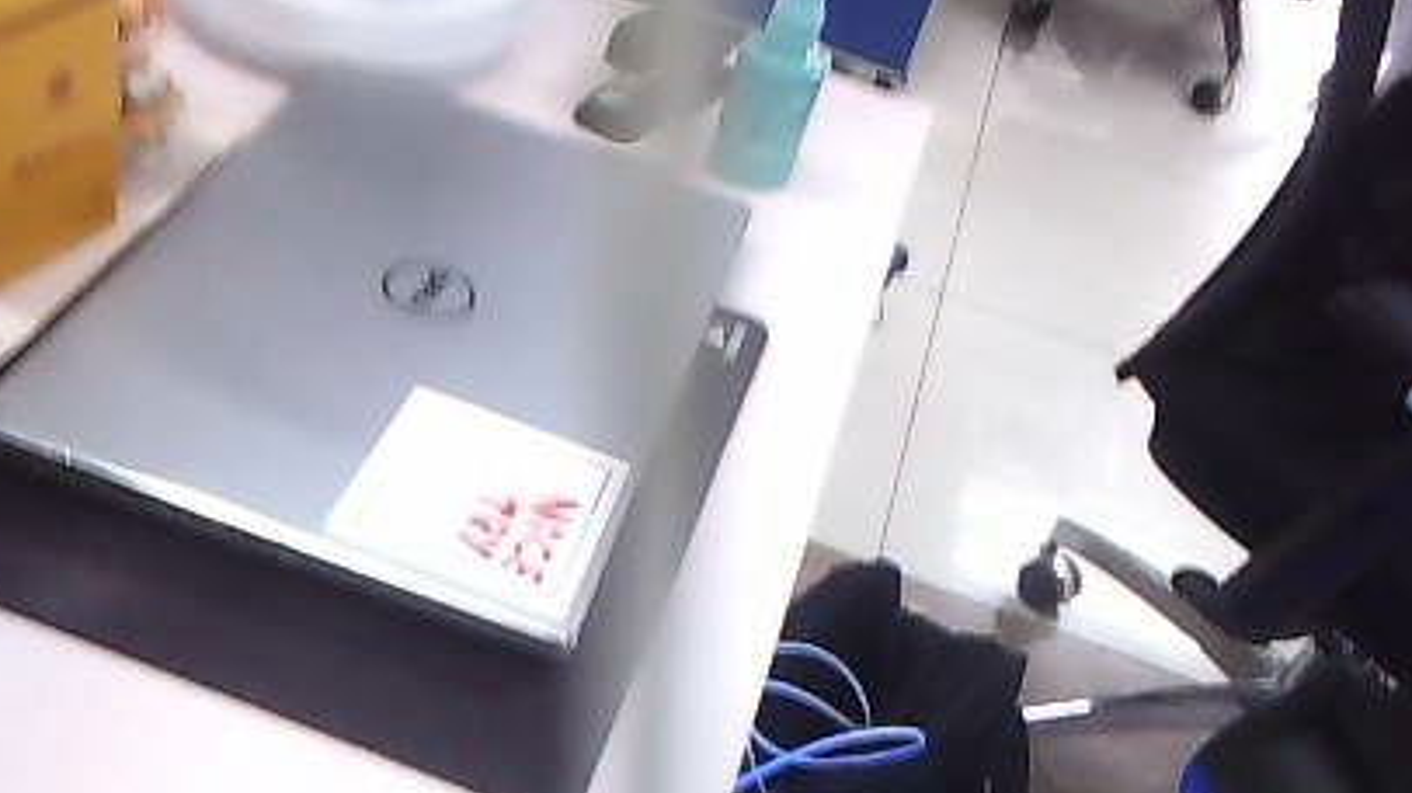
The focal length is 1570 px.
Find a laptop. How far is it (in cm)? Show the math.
Location: (398, 349)
Opposite edges: (148, 237), (663, 437)
Apparent span = √((663 - 148)² + (437 - 237)²) = 552 px
Physical span ≈ 23.2 cm
Depth = focal length × physical span / apparent span = 1570 × 23.2 / 552 = 66.0 cm
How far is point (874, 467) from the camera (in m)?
1.974
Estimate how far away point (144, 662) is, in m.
0.519
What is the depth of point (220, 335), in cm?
62.4
